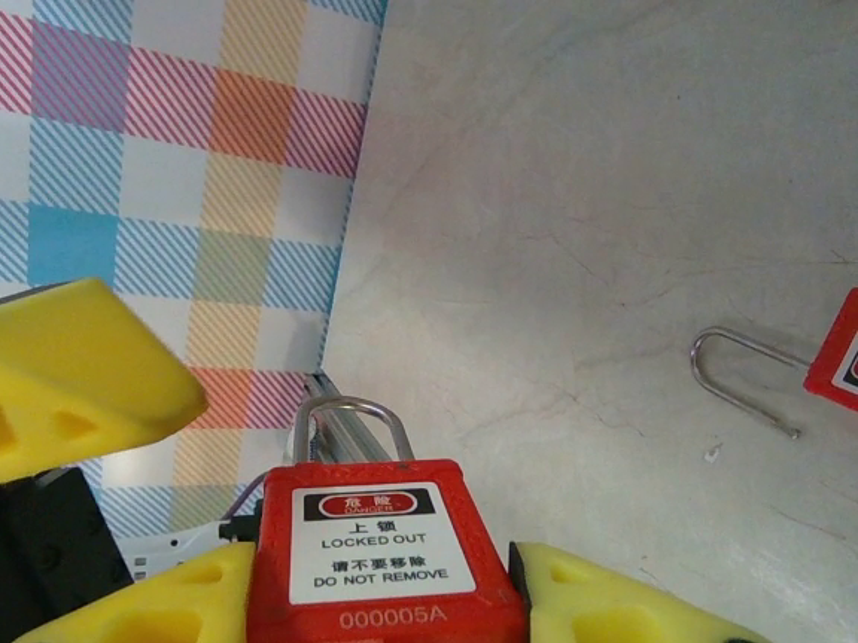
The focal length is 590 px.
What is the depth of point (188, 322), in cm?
71.3
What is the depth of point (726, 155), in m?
0.260
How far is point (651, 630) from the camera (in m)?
0.067
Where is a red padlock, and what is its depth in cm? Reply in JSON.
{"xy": [373, 581], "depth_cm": 8.3}
